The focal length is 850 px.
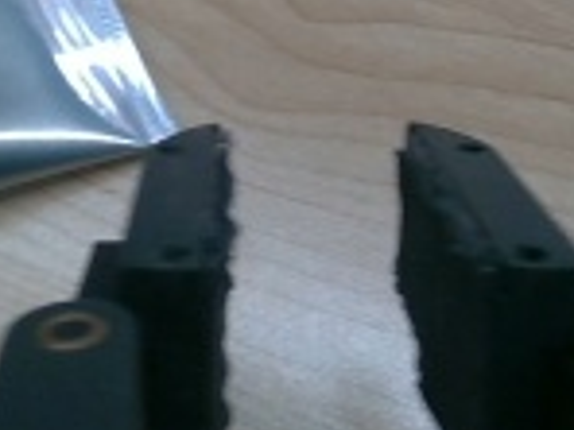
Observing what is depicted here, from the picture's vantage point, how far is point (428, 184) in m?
0.092

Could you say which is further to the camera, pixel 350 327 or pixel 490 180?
pixel 350 327

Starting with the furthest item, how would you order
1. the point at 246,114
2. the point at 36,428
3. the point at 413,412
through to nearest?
the point at 246,114 > the point at 413,412 > the point at 36,428

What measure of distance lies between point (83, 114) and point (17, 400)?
10.8 cm

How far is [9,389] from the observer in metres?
0.064

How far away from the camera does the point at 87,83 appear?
0.166m

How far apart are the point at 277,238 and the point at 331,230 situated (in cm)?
1.1

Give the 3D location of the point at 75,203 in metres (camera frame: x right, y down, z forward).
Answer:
(-0.042, -0.002, 0.165)

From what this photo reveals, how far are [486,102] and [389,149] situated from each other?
23 mm

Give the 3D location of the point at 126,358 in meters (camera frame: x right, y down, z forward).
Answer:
(-0.013, 0.011, 0.068)

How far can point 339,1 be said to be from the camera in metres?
0.184

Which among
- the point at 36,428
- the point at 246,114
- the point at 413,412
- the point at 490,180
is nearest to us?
the point at 36,428

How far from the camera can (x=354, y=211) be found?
6.49 inches

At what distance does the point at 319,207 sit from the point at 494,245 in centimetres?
8.8

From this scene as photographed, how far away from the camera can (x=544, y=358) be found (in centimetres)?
7.8

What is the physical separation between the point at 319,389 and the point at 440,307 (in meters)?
0.067

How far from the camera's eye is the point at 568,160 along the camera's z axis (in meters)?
0.169

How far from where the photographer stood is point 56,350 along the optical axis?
69 millimetres

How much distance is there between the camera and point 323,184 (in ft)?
0.548

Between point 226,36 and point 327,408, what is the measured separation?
0.081 meters

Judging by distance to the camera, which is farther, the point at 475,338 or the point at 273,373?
the point at 273,373

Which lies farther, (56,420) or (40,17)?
(40,17)

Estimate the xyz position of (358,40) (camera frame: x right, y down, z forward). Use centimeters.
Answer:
(1.5, -3.8, 18.0)
